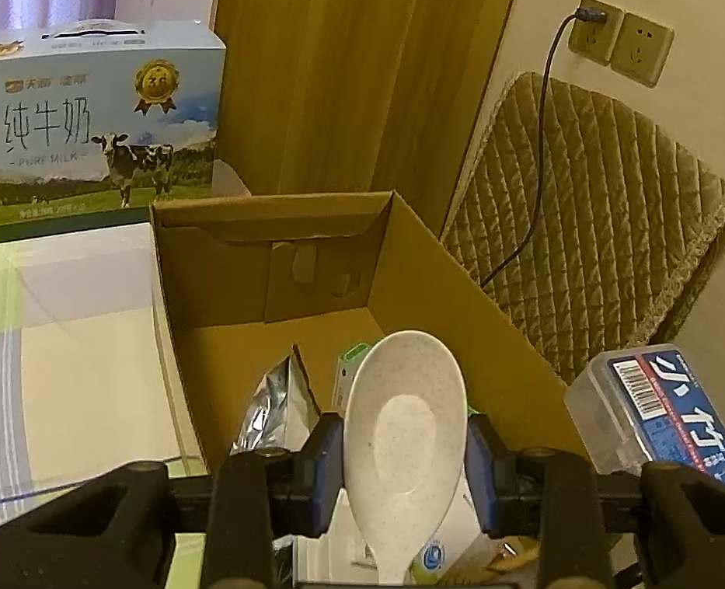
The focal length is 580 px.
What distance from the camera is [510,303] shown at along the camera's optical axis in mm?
895

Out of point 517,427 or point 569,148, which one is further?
point 569,148

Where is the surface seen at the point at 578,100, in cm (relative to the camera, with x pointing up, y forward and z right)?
(28.1, 76.2, 30.8)

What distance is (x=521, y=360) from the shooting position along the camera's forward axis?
36.5 cm

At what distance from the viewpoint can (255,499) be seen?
8.5 cm

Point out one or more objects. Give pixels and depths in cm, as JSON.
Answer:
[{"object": "speckled off-white plastic spoon", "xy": [403, 411], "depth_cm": 15.7}, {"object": "open brown cardboard box", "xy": [412, 272], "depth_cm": 48.6}, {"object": "crinkled silver foil pouch", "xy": [273, 411], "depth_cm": 36.2}]

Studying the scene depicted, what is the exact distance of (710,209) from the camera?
607 mm

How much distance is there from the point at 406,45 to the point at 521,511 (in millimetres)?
840

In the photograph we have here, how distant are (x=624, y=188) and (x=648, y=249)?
3.57 inches

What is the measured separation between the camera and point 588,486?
0.282ft

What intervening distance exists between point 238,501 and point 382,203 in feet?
1.41

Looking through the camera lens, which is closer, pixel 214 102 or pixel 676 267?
pixel 214 102

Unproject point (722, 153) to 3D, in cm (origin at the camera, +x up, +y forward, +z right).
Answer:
(18.5, 63.5, 46.6)

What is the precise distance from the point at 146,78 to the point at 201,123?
83 mm

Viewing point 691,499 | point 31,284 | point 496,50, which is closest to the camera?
point 691,499

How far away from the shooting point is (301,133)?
2.707 ft

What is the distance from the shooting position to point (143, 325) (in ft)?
1.64

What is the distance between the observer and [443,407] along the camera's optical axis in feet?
0.51
